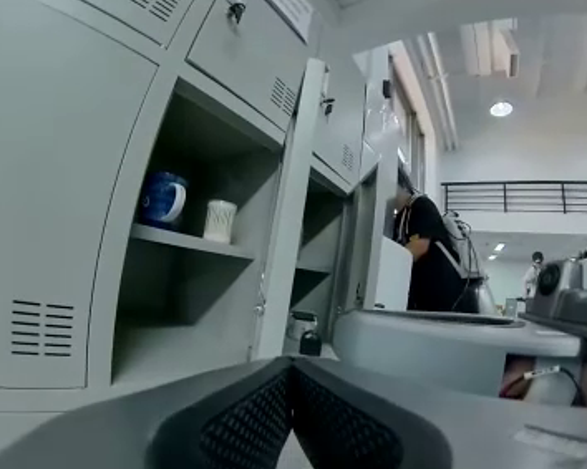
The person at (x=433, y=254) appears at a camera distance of 115.8 cm.
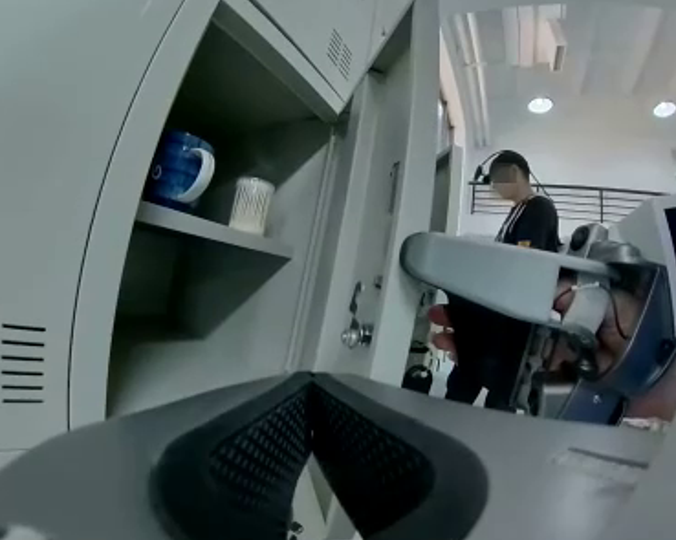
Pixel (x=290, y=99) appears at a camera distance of 35.8 cm.
